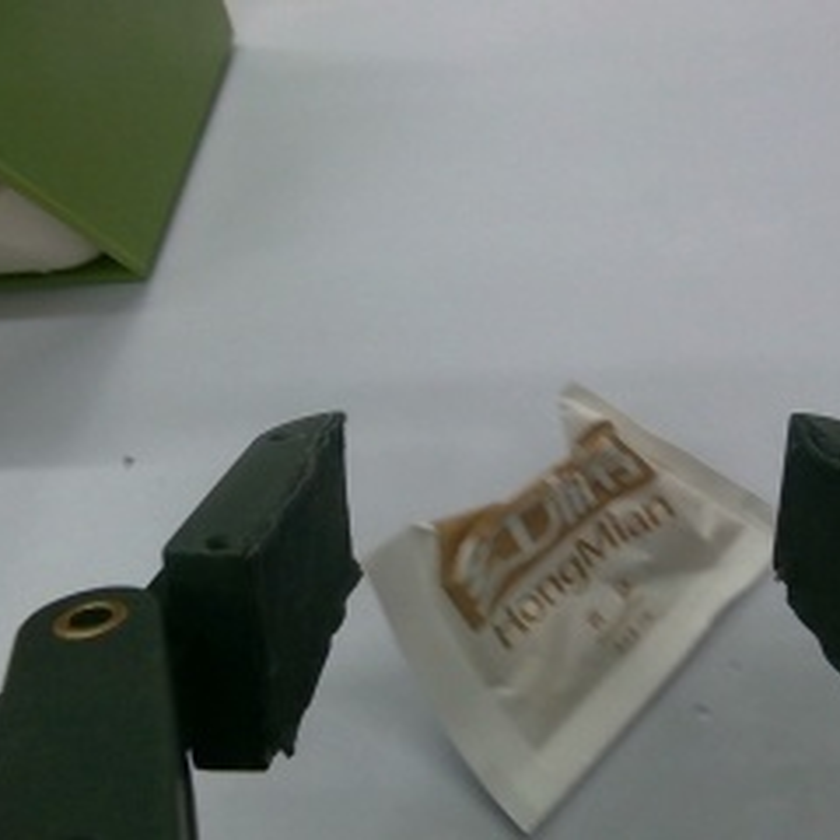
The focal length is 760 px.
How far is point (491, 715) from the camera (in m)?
0.121
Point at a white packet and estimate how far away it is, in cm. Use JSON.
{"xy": [551, 593], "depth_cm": 12.7}
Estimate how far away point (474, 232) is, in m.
0.197
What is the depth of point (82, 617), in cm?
6.6
